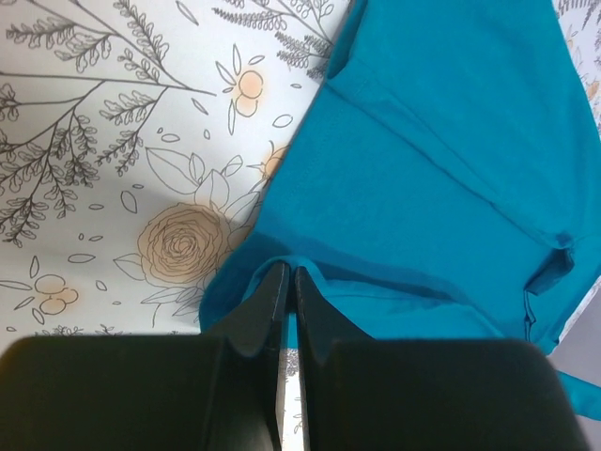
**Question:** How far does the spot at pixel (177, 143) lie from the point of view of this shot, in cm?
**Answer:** The spot at pixel (177, 143) is at a depth of 13.8 cm.

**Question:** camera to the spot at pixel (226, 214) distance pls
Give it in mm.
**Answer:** The range from the camera to the spot at pixel (226, 214) is 163 mm.

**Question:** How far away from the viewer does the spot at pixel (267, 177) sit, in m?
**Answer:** The spot at pixel (267, 177) appears at a camera distance of 0.167 m.

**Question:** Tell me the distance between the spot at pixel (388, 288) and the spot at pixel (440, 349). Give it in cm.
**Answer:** The segment joining the spot at pixel (388, 288) and the spot at pixel (440, 349) has a length of 23.2 cm.

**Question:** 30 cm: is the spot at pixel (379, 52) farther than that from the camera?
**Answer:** nope

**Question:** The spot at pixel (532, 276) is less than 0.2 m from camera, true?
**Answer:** nope

